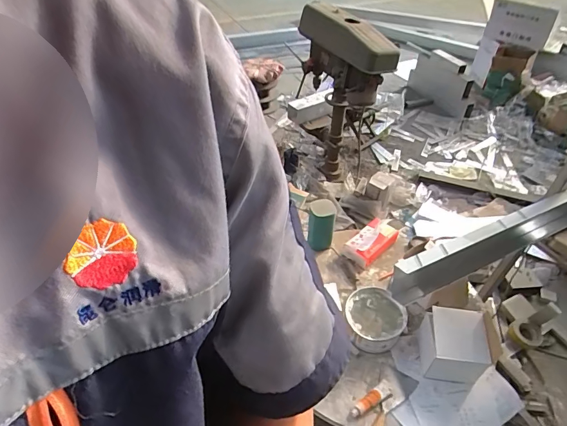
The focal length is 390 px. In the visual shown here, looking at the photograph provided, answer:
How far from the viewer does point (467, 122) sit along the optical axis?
2.401 metres

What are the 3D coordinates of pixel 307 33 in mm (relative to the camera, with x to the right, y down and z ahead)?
(111, -819, 1769)

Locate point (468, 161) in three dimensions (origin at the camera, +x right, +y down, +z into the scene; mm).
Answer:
(1056, -297, 2209)

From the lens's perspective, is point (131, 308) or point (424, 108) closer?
point (131, 308)

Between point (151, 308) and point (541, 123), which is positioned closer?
point (151, 308)

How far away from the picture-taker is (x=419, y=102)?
2.579m

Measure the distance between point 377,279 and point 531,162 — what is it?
161.6 centimetres

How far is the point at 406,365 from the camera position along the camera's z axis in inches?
37.90

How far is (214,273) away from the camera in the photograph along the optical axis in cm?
18.4

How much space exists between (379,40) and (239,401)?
4.894ft

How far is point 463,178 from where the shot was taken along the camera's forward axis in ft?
6.914

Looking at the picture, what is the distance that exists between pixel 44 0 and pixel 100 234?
96mm

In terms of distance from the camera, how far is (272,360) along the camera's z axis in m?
0.244

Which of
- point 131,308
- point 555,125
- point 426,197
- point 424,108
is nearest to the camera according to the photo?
point 131,308

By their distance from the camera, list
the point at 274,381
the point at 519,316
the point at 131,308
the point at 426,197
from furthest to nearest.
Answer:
the point at 426,197 → the point at 519,316 → the point at 274,381 → the point at 131,308

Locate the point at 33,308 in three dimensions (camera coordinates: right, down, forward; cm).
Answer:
(-9.7, 3.7, 14.9)

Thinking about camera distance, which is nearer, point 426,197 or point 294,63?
point 426,197

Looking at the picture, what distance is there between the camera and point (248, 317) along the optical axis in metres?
0.228

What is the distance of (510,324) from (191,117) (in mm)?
1669

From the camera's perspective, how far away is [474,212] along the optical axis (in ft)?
6.365

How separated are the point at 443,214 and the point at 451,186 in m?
0.189

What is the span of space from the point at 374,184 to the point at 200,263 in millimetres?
1839

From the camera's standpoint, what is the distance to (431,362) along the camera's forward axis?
0.949 meters
